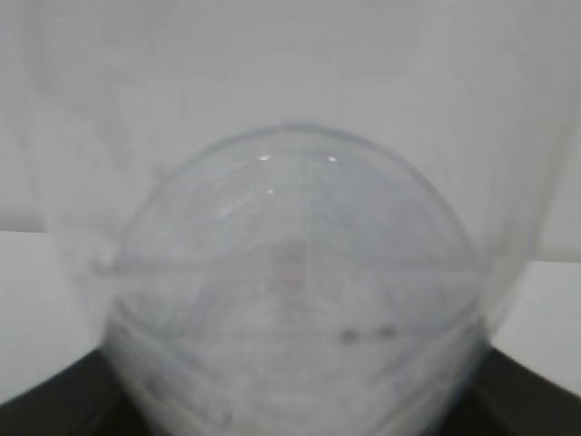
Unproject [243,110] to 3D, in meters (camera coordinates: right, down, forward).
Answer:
(-0.035, -0.067, 0.323)

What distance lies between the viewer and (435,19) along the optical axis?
0.927ft

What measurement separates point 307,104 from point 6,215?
281 millimetres

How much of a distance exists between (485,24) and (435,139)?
0.082m

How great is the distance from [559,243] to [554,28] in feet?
0.622

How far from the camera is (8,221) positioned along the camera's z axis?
1.292 feet

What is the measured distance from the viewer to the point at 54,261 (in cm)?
35.3

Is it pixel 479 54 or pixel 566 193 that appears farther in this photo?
pixel 566 193

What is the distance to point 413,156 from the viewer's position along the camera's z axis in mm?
336

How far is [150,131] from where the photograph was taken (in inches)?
12.96

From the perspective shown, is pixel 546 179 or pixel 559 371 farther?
pixel 546 179

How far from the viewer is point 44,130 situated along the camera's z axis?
34.2cm

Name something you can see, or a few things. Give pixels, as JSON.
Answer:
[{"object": "clear blurred dome", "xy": [290, 291]}]

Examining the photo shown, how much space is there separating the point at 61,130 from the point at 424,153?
0.274m

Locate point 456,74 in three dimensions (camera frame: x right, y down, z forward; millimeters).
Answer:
(111, -86, 303)

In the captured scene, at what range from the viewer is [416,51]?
29.6cm

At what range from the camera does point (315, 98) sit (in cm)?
31.7
